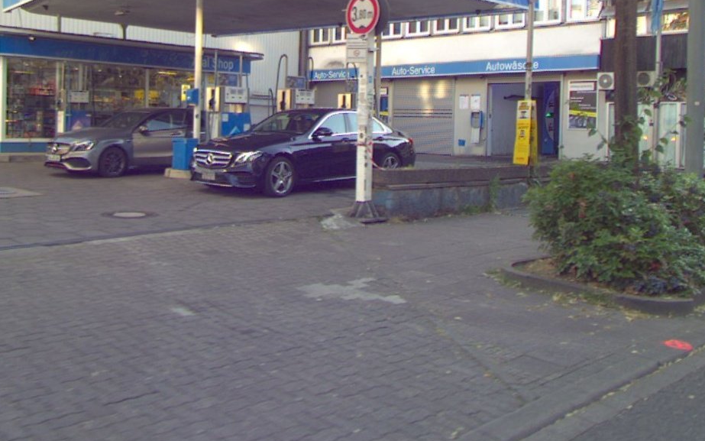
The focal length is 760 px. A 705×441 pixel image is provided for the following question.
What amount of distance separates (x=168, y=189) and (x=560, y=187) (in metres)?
7.20

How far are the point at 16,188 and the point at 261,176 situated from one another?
4236 millimetres

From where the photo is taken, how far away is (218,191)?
12775mm

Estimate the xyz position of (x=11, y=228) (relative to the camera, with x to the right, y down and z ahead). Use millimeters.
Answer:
(-3899, 121, 8299)

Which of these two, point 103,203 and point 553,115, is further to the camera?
point 553,115

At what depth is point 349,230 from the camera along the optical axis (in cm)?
993

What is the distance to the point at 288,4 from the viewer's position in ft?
62.4

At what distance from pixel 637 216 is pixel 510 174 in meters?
6.02

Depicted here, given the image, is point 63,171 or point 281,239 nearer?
point 281,239

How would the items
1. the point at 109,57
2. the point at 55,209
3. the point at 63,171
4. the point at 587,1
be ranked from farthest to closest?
1. the point at 587,1
2. the point at 109,57
3. the point at 63,171
4. the point at 55,209

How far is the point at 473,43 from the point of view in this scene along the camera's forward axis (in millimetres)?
31615

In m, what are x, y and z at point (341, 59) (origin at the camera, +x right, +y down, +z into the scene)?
(-0.52, -7.40, 36.32)

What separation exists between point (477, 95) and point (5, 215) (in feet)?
83.0

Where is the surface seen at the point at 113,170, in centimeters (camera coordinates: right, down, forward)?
(-484, -94, 1488)

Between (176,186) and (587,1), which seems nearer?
(176,186)

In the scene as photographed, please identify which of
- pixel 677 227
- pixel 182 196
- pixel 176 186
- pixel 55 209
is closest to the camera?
pixel 677 227

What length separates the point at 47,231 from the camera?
324 inches

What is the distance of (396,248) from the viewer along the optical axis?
8.84 metres

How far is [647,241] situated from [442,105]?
88.0 ft

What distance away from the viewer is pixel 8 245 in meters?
7.35

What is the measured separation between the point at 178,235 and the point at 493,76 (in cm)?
2508

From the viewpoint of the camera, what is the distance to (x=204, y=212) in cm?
1030

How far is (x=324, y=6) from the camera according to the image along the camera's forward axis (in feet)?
63.9
